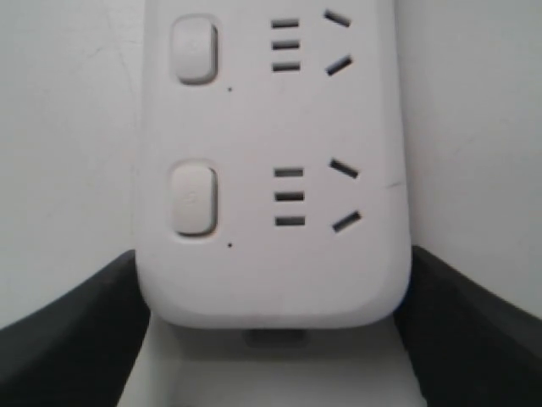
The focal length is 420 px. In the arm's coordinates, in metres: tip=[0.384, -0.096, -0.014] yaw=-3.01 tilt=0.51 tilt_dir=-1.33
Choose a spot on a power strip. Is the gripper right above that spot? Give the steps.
Power strip: pixel (272, 225)
Spot straight below the gripper: (275, 295)
Gap right in the picture ≈ 0.000 m
Gap up in the picture ≈ 0.018 m
Picture right, in the arm's axes = (cos(yaw), sin(yaw)) = (cos(-3.01), sin(-3.01)) = (-0.991, -0.131)
Picture up, in the arm's axes = (-sin(yaw), cos(yaw)) = (0.131, -0.991)
Move = gap right × picture right + gap up × picture up = 0.000 × (-0.991, -0.131) + 0.018 × (0.131, -0.991) = (0.002, -0.018) m
New position = tip + move = (0.384, -0.096) + (0.002, -0.018) = (0.386, -0.114) m
Length of the move = √(0.002² + (-0.018)²) = 0.018 m
Lined up (within 0.02 m)? 0.018 < 0.02, so yes
